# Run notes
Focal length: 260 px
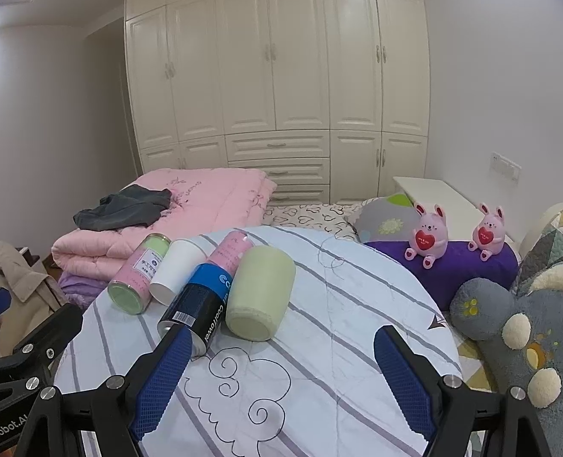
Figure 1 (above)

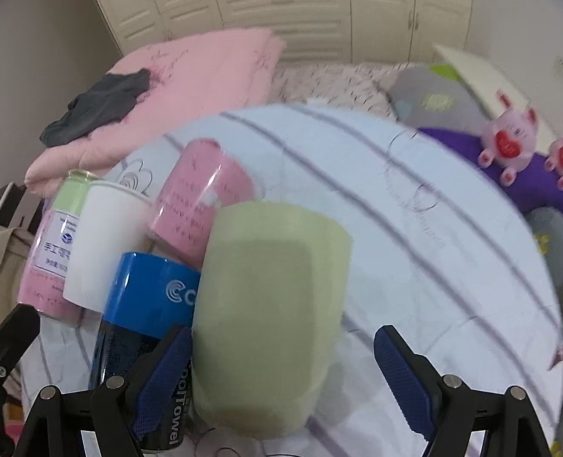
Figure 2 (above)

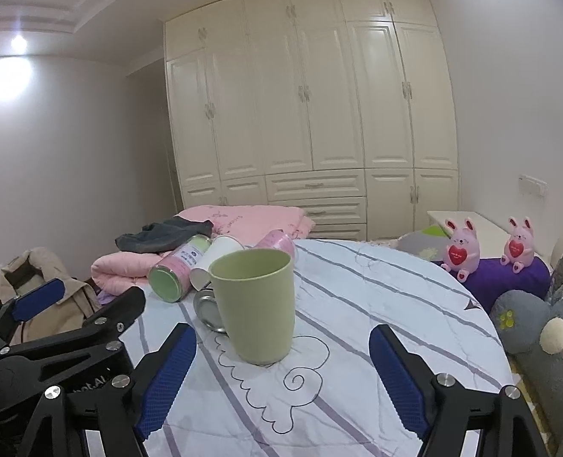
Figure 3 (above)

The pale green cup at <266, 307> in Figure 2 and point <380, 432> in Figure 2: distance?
0.112 meters
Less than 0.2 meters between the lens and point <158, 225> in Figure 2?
Yes
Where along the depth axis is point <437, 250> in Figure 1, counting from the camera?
0.618 meters
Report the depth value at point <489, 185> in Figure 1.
1.090 meters
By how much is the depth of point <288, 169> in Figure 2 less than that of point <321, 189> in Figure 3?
1.835 meters
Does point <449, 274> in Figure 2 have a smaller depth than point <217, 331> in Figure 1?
Yes
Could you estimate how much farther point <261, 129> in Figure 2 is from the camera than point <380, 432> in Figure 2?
0.147 meters
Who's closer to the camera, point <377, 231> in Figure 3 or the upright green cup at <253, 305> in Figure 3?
The upright green cup at <253, 305> in Figure 3
